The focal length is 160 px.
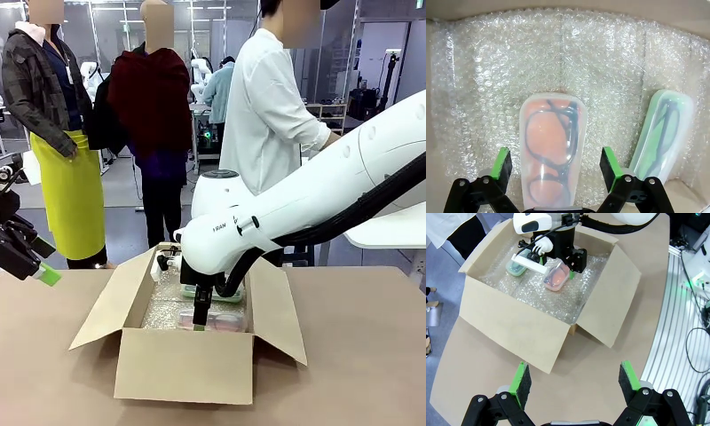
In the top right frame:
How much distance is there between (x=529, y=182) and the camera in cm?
17.5

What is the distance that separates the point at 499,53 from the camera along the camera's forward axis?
0.439ft

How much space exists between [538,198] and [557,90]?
137mm

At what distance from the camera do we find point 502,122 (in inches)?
6.02

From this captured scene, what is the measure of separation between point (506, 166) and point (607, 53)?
0.446ft

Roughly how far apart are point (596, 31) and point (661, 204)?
0.485 feet

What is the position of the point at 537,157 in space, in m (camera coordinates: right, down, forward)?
(-0.034, 0.053, 0.169)

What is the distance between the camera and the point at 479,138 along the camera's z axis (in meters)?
0.154

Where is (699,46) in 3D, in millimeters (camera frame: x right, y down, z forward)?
(173, -84, 148)

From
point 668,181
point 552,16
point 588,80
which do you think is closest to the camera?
point 552,16

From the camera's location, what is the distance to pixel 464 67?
13.0cm

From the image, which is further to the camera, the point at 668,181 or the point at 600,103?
the point at 668,181

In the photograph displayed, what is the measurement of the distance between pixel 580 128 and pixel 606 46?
3.42 inches

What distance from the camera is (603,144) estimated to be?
0.573 ft

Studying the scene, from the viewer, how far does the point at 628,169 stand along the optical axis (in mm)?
106

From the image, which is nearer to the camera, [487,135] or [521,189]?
[487,135]

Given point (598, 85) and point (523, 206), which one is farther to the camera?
point (523, 206)

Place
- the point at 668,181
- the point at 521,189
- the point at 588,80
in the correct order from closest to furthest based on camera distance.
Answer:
the point at 588,80 < the point at 521,189 < the point at 668,181

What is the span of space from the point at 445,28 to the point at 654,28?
0.211 metres

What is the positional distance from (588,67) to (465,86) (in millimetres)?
123

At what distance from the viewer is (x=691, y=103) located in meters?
0.148

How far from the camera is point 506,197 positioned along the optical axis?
75mm

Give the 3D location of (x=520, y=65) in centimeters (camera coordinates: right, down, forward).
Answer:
(-4.4, -4.0, 14.0)
